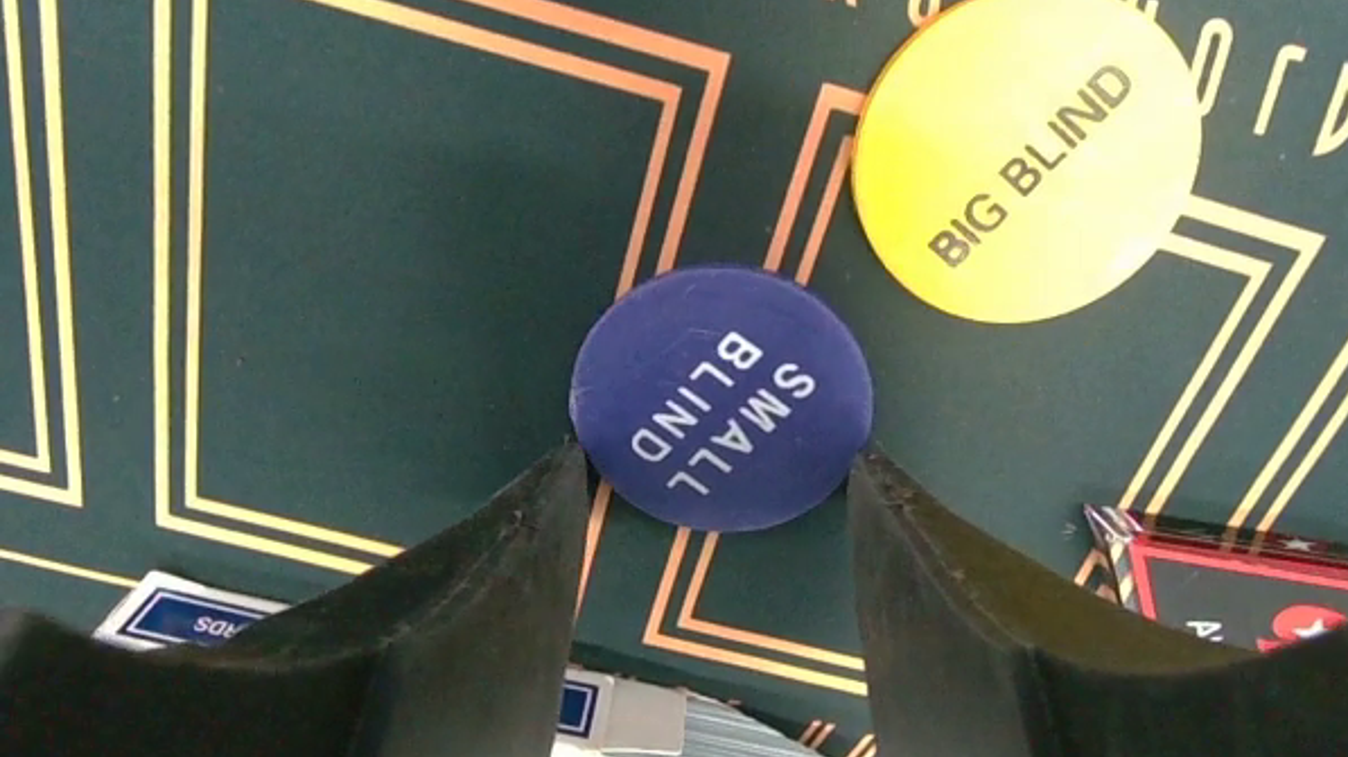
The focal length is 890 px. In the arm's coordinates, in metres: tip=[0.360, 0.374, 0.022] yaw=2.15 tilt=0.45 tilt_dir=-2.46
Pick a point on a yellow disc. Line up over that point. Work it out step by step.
Yellow disc: pixel (1028, 148)
Where the gripper would land: (714, 467)
Error right in the image ≈ 0.044 m
Error up in the image ≈ 0.055 m
Image right, in the arm's axes = (cos(yaw), sin(yaw)) = (cos(2.15), sin(2.15)) = (-0.547, 0.837)
Image up, in the arm's axes = (-sin(yaw), cos(yaw)) = (-0.837, -0.547)
Move = error right · image right + error up · image up = 0.044 · (-0.547, 0.837) + 0.055 · (-0.837, -0.547) = (-0.070, 0.007) m
Goal = tip + move = (0.360, 0.374) + (-0.070, 0.007) = (0.290, 0.381) m
Distance to move = √((-0.070)² + 0.007²) = 0.070 m
Already lined up (within 0.02 m)? 0.070 ≥ 0.02, so no
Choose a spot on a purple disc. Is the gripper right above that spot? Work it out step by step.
Purple disc: pixel (719, 396)
Where the gripper would land: (714, 467)
Error right in the image ≈ 0.002 m
Error up in the image ≈ 0.017 m
Image right, in the arm's axes = (cos(yaw), sin(yaw)) = (cos(2.15), sin(2.15)) = (-0.547, 0.837)
Image up, in the arm's axes = (-sin(yaw), cos(yaw)) = (-0.837, -0.547)
Move = error right · image right + error up · image up = 0.002 · (-0.547, 0.837) + 0.017 · (-0.837, -0.547) = (-0.015, -0.008) m
Goal = tip + move = (0.360, 0.374) + (-0.015, -0.008) = (0.345, 0.366) m
Distance to move = √((-0.015)² + (-0.008)²) = 0.017 m
Lined up (within 0.02 m)? 0.017 < 0.02, so yes
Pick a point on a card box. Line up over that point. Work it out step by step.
Card box: pixel (1288, 588)
Where the gripper would land: (714, 467)
Error right in the image ≈ 0.099 m
Error up in the image ≈ -0.019 m
Image right, in the arm's axes = (cos(yaw), sin(yaw)) = (cos(2.15), sin(2.15)) = (-0.547, 0.837)
Image up, in the arm's axes = (-sin(yaw), cos(yaw)) = (-0.837, -0.547)
Move = error right · image right + error up · image up = 0.099 · (-0.547, 0.837) + (-0.019) · (-0.837, -0.547) = (-0.038, 0.093) m
Goal = tip + move = (0.360, 0.374) + (-0.038, 0.093) = (0.322, 0.467) m
Distance to move = √((-0.038)² + 0.093²) = 0.100 m
Already lined up (within 0.02 m)? 0.100 ≥ 0.02, so no
